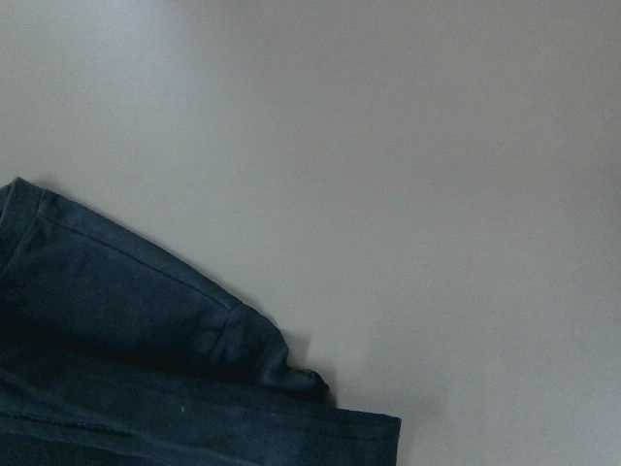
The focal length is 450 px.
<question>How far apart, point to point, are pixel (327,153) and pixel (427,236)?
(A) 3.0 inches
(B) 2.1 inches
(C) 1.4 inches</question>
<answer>(A)</answer>
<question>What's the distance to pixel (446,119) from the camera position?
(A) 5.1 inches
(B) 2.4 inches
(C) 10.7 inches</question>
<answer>(C)</answer>
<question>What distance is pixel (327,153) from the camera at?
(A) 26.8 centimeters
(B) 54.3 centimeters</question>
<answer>(A)</answer>
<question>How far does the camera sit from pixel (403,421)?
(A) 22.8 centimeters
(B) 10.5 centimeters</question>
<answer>(A)</answer>
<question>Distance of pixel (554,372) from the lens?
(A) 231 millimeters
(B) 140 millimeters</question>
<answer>(A)</answer>
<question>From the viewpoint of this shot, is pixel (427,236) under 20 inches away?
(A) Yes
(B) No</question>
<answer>(A)</answer>
